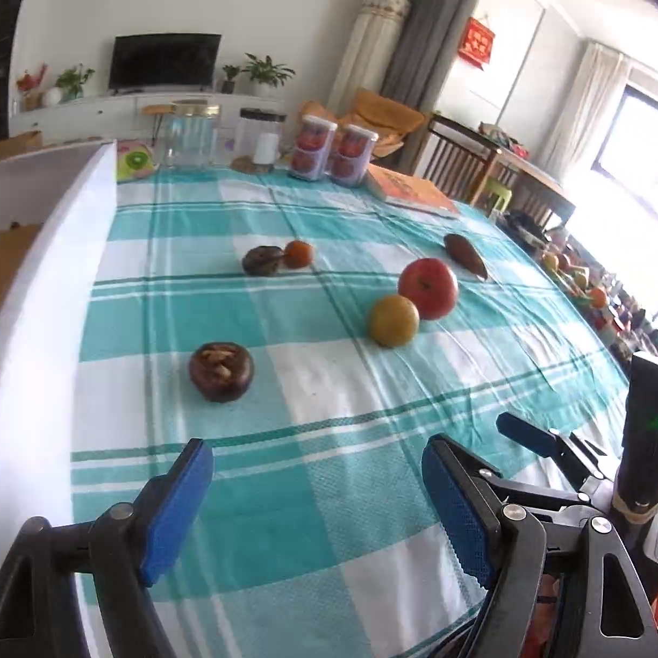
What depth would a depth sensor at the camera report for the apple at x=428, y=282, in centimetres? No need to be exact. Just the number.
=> 32
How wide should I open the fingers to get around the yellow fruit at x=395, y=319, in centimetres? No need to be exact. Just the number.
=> 5
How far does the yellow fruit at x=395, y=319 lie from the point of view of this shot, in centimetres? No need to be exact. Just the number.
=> 28
